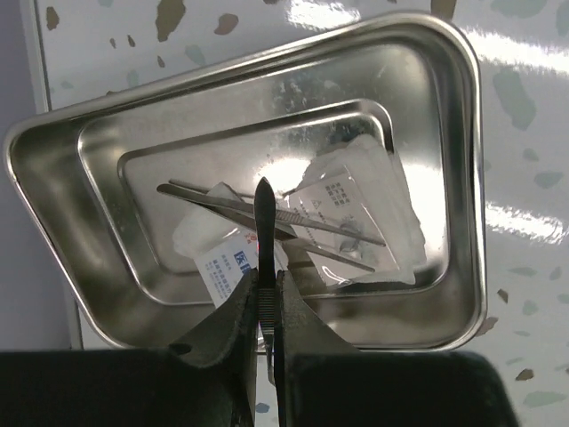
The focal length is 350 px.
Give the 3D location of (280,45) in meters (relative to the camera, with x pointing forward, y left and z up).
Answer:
(0.134, 0.004, 0.066)

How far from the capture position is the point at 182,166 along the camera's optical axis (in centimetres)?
21.4

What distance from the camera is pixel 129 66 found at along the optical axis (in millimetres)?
196

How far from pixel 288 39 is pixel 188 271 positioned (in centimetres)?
16.7

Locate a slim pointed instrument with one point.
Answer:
(264, 200)

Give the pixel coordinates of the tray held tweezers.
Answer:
[218,205]

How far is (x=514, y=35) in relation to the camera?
0.151m

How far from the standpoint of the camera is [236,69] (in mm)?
142

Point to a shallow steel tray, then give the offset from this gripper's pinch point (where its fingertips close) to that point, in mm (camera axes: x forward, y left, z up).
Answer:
[53, 150], offset (62, 137, 65)

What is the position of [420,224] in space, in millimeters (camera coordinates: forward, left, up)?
(196, -74, -5)

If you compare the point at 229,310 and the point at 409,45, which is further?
the point at 409,45

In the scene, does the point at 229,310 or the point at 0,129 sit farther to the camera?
the point at 0,129

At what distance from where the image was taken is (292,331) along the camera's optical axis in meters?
0.083

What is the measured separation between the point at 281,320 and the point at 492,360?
20.2cm

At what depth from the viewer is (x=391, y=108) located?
0.174 meters

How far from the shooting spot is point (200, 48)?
18.3 cm

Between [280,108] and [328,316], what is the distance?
0.133m

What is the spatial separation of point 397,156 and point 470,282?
0.072m

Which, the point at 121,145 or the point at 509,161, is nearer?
the point at 509,161

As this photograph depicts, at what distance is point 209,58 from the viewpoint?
184mm
